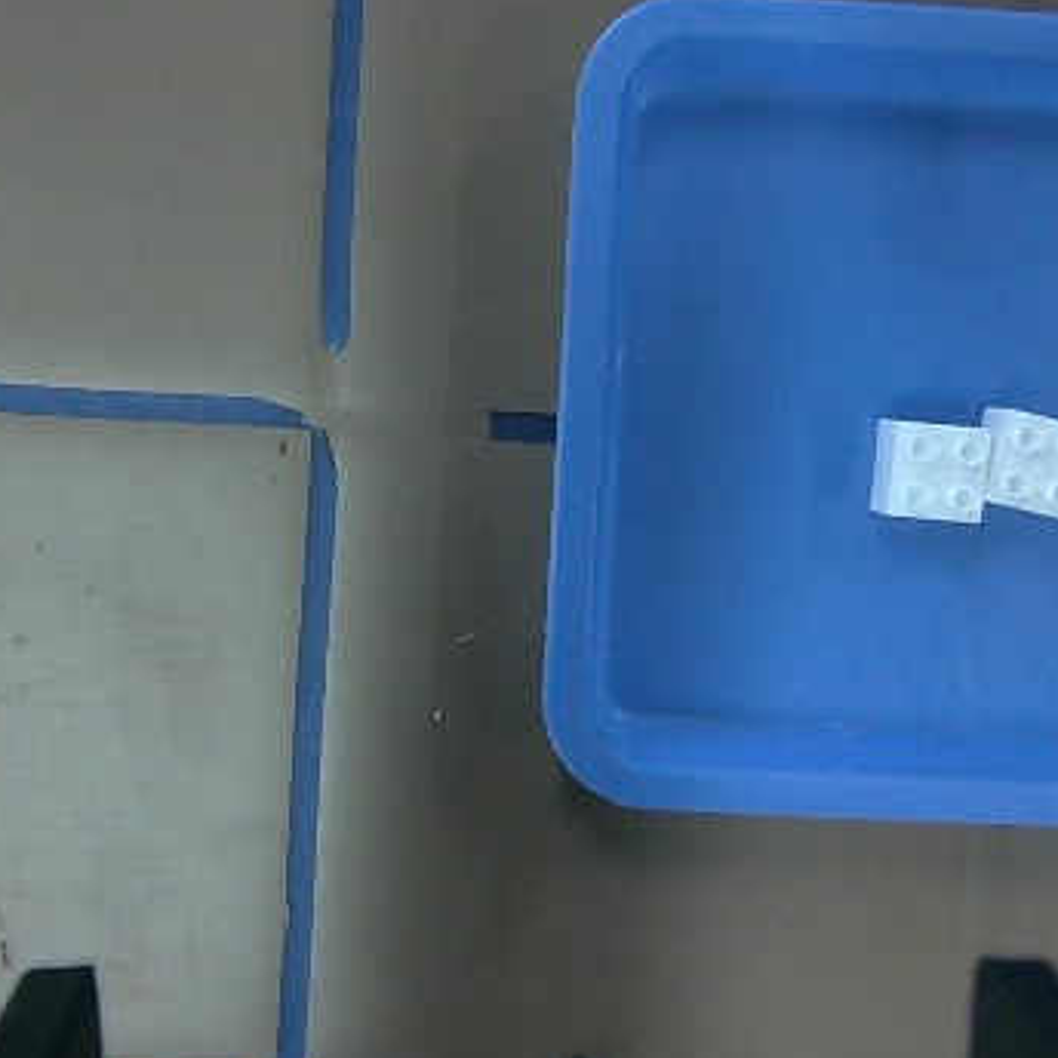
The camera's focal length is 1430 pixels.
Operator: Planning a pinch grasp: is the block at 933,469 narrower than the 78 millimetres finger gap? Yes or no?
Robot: yes
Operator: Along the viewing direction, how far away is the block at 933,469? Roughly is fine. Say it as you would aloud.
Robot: four hundred seventy-eight millimetres
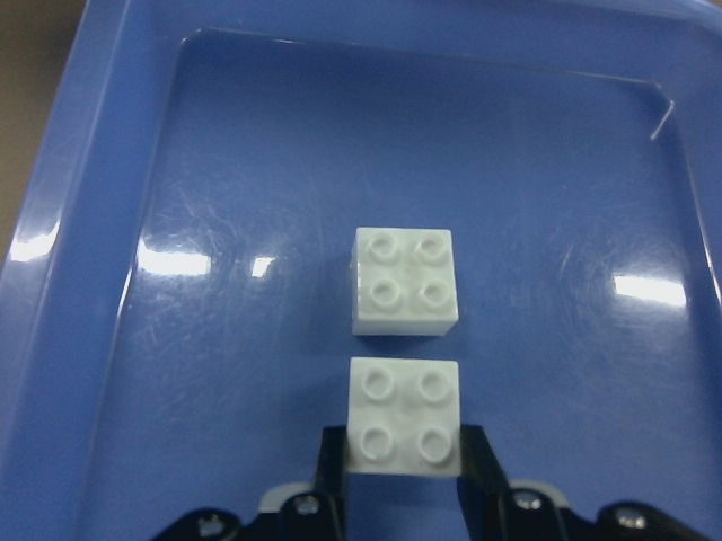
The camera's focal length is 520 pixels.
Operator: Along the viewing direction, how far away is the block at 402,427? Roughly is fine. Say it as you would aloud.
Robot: one hundred forty-seven millimetres
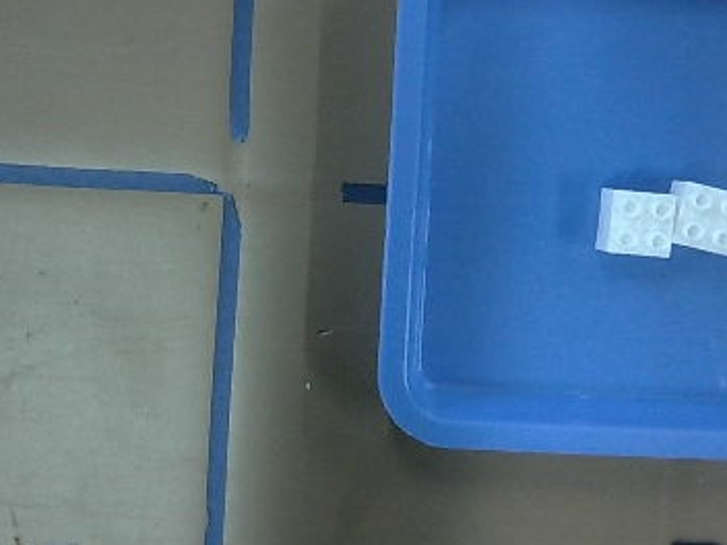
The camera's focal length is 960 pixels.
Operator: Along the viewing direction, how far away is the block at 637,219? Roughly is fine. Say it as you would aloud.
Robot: four hundred eighty-two millimetres
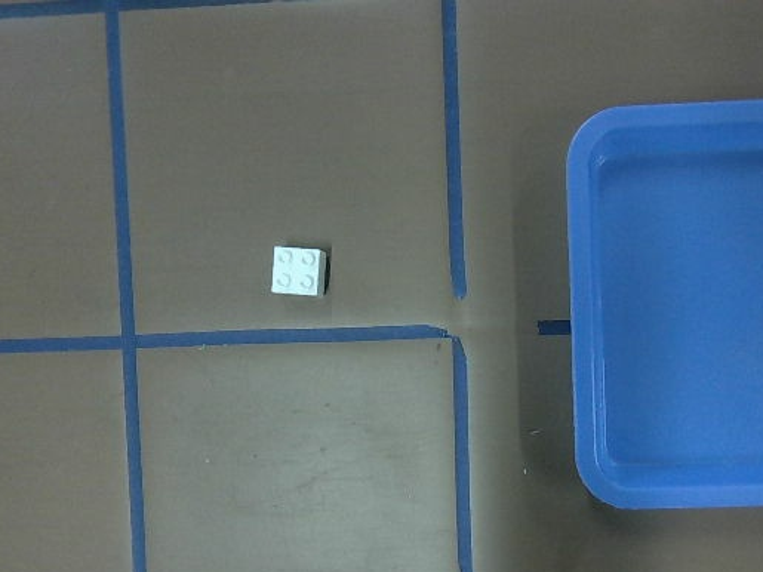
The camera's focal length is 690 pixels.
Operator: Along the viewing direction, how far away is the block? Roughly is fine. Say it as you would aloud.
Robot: four hundred eighty millimetres
